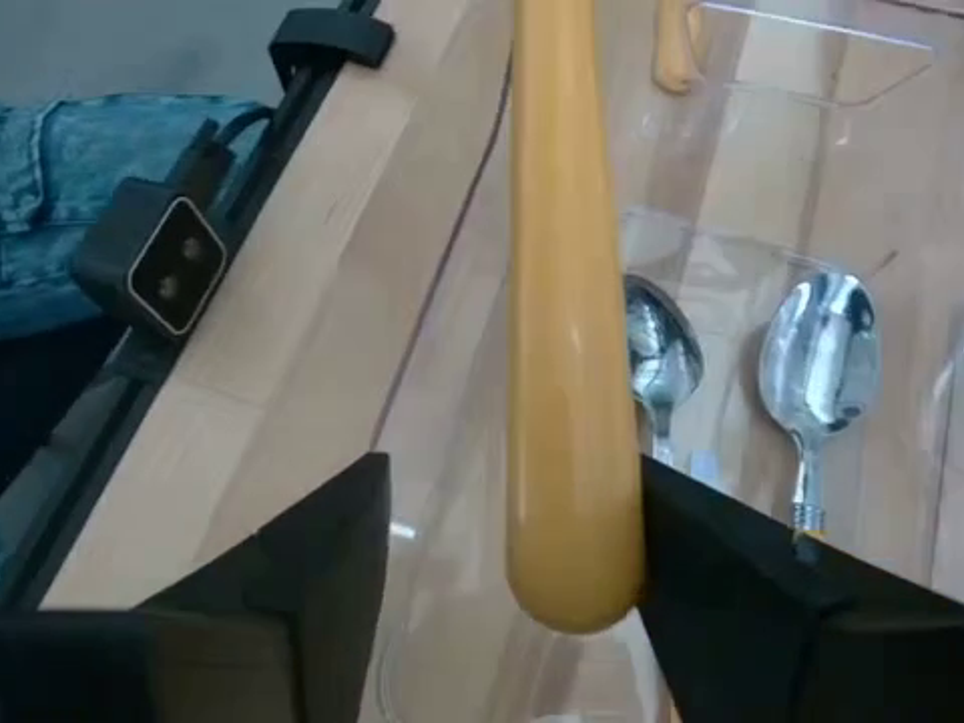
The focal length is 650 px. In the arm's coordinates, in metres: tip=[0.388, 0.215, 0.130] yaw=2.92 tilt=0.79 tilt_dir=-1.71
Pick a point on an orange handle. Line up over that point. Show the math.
Orange handle: at (571, 344)
Where the gripper would land: (501, 474)
Gap right in the picture: about 0.010 m
Gap up in the picture: about 0.013 m
Picture right, in the arm's axes = (cos(yaw), sin(yaw)) = (cos(2.92), sin(2.92)) = (-0.976, 0.220)
Picture up, in the arm's axes = (-sin(yaw), cos(yaw)) = (-0.220, -0.976)
Move = gap right * picture right + gap up * picture up = 0.010 * (-0.976, 0.220) + 0.013 * (-0.220, -0.976) = (-0.013, -0.010) m
Goal = tip + move = (0.388, 0.215) + (-0.013, -0.010) = (0.375, 0.205) m
Distance to move = sqrt((-0.013)^2 + (-0.010)^2) = 0.016 m
Lined up before the move (within 0.02 m)? 0.016 < 0.02, so yes
